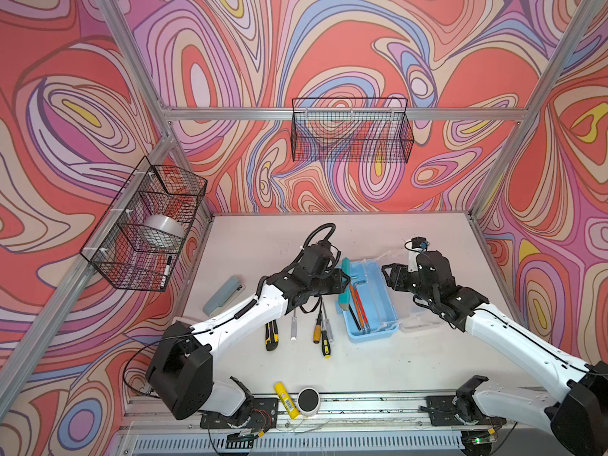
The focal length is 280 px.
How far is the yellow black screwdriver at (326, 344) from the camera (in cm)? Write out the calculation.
True span: about 8.2 cm
Opposite edges: (326, 330), (326, 358)
Span in pixels = 358 - 330 = 28 px
Depth = focal length * true span / span in pixels = 280 * 8.2 / 28 = 82.0 cm
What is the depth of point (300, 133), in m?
1.01
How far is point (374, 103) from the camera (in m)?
0.93
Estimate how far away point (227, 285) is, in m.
0.95
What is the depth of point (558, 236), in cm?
81.5
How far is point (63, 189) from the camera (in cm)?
58.7
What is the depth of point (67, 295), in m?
0.56
